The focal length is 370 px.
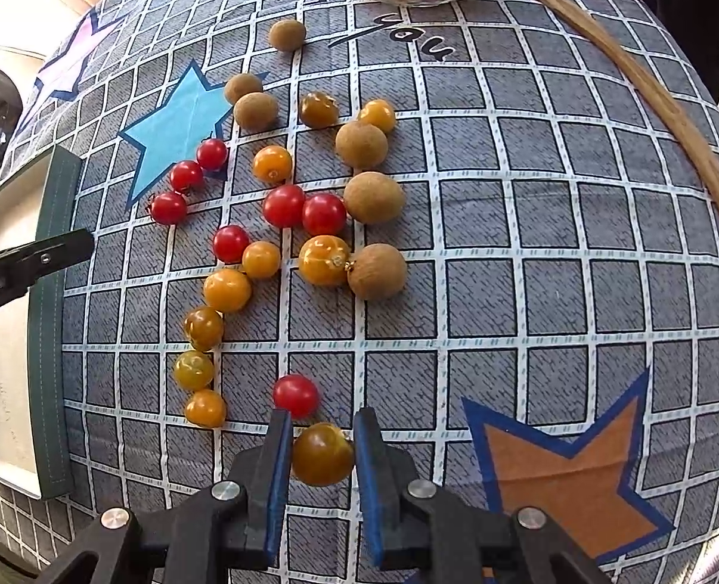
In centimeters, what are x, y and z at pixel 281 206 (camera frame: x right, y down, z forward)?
(-3.8, -4.4, 17.9)

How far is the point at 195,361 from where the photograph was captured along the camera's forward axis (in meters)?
0.174

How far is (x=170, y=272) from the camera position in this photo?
20.2 cm

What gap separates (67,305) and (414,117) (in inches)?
10.99

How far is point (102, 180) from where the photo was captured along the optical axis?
0.235 m

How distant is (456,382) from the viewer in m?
0.166

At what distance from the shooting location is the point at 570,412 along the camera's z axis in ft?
0.503

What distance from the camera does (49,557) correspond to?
181 mm

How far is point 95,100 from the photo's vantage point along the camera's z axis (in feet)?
0.843

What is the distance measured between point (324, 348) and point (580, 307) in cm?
13.3

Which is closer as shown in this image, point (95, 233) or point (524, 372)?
point (524, 372)

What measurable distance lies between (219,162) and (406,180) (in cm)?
11.3

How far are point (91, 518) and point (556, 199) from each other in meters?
0.378

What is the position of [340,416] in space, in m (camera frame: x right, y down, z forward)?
(-0.009, 0.061, 0.171)

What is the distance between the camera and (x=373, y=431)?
10.0 cm

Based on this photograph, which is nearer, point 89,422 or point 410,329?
point 410,329

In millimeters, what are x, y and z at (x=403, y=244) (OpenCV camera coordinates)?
(22, -24, 183)

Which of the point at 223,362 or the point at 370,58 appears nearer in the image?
the point at 223,362

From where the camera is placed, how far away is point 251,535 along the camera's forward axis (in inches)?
2.39

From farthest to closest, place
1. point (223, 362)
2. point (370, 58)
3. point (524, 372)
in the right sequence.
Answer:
point (370, 58) > point (223, 362) > point (524, 372)

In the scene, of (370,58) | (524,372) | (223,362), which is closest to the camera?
(524,372)

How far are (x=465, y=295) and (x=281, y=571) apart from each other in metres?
0.180

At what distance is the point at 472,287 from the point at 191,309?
155mm
